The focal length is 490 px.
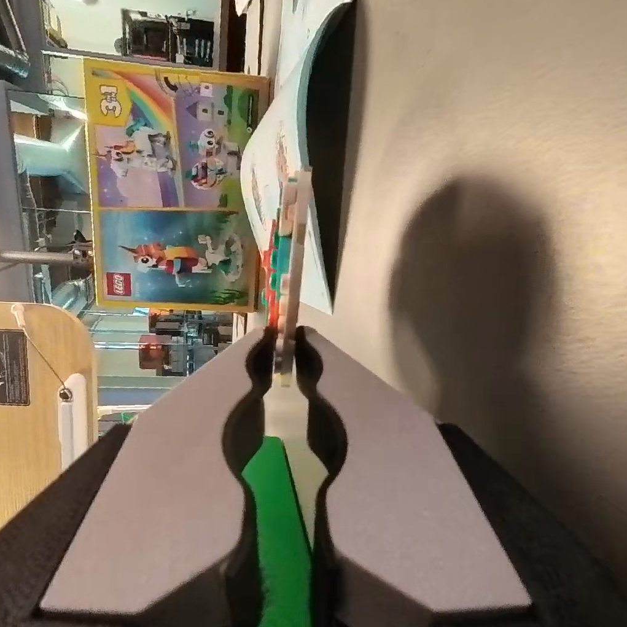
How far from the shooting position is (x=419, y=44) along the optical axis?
0.491 feet

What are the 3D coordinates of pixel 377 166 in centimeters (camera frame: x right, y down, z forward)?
(2.1, -4.6, 17.6)

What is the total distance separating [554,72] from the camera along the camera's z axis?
94 mm

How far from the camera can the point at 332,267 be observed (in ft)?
0.737

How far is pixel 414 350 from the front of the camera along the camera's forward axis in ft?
0.453

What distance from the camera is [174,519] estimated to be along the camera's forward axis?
2.81 inches

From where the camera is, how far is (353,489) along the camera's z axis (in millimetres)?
79

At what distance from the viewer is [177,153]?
1.373 ft

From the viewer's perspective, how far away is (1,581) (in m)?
0.060

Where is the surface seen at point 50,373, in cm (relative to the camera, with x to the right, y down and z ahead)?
(-23.8, 5.8, 43.0)

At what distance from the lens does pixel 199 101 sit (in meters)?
0.415
